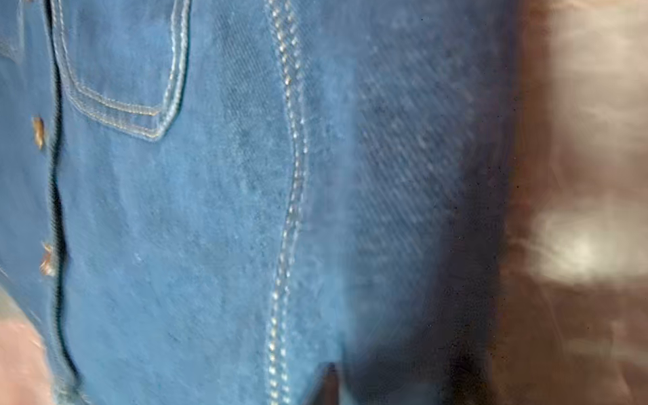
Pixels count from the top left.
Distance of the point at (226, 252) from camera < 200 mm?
yes
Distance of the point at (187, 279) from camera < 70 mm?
no
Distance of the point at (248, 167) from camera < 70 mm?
no
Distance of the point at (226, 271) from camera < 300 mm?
yes
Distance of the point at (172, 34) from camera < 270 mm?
yes
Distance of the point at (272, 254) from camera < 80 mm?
no
